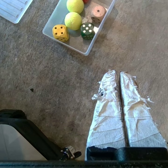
Prompt: How much is the width of the yellow die @ (60, 33)?
Response: 5.7 cm

